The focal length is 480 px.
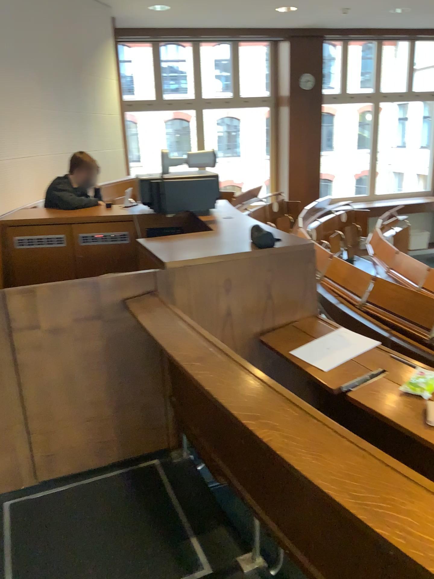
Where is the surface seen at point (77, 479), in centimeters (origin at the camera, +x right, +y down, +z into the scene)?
(-58, 82, 202)

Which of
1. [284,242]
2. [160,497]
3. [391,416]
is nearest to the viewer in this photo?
[391,416]

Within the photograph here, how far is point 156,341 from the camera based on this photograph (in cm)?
152

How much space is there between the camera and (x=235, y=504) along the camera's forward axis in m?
2.23

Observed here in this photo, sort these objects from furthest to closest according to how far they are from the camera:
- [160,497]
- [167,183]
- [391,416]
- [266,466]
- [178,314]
[167,183]
[160,497]
[178,314]
[391,416]
[266,466]

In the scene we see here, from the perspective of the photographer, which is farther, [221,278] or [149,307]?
[221,278]

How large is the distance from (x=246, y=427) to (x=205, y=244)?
133cm

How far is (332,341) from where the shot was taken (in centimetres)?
201

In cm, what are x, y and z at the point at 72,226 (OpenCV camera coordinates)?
(-98, -39, 328)

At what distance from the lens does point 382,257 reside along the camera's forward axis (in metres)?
4.35

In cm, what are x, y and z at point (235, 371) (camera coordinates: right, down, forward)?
(5, 23, 126)

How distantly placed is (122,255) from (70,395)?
4.89ft

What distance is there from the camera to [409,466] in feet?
5.43

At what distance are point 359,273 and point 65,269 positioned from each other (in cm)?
199

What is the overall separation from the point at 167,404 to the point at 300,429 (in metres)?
1.24

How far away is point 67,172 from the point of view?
3.86 metres

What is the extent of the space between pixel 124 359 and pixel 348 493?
4.39 feet

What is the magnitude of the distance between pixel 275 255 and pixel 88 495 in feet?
4.15

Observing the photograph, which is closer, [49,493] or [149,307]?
[149,307]

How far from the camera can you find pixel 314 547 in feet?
4.03

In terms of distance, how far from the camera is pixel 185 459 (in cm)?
214

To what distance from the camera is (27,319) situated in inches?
71.9

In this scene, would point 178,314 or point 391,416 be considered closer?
point 391,416
